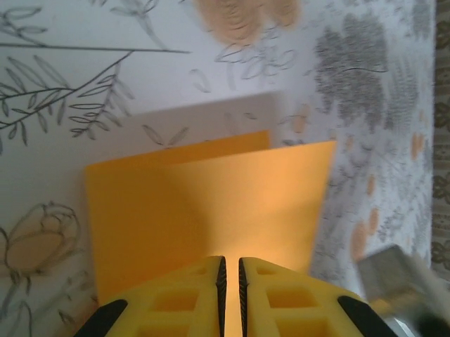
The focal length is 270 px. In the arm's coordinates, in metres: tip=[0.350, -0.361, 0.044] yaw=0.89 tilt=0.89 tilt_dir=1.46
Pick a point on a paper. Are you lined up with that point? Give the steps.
Paper: pixel (162, 217)
Going straight down, the gripper lands at: (198, 256)
Offset right in the picture ≈ -0.015 m
Offset up in the picture ≈ 0.017 m
Picture right, in the arm's axes = (cos(yaw), sin(yaw)) = (cos(0.89), sin(0.89)) = (0.629, 0.777)
Picture up, in the arm's axes = (-sin(yaw), cos(yaw)) = (-0.777, 0.629)
Move = offset right × picture right + offset up × picture up = -0.015 × (0.629, 0.777) + 0.017 × (-0.777, 0.629) = (-0.023, -0.001) m
New position = tip + move = (0.350, -0.361) + (-0.023, -0.001) = (0.327, -0.362) m
Distance to move = √((-0.023)² + (-0.001)²) = 0.023 m
Lined up (within 0.02 m)? 0.023 ≥ 0.02, so no
